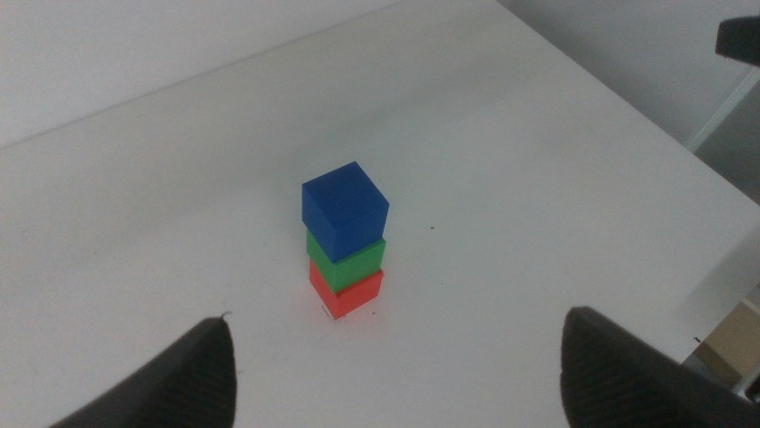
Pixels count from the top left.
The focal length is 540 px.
Q: How much reach is still needed along the approach axis to get level with the blue cube?
A: 0.290 metres
Q: Test item: indicate whether the blue cube is located left or right of the gripper.
A: left
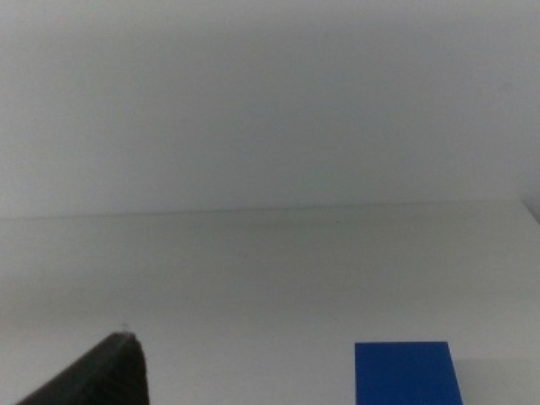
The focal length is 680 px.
Q: How much reach is still needed along the approach axis to get level with the blue cube?
A: 0.175 metres
Q: Test item: indicate whether the blue cube is located left or right of the gripper.
A: right
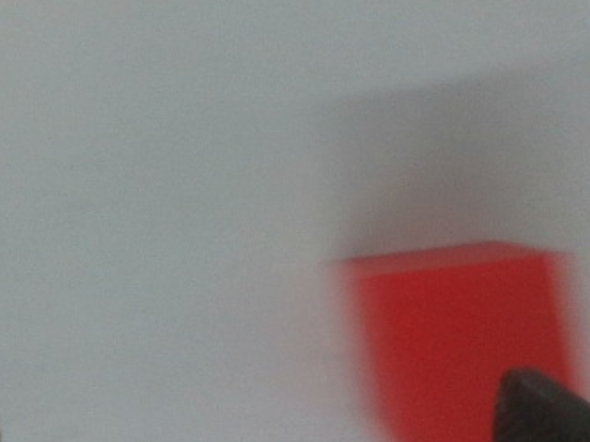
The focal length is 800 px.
Q: How much reach is still needed along the approach axis to get level with the red cube?
A: 0.069 metres
Q: Test item: indicate whether the red cube is located left or right of the gripper.
A: right
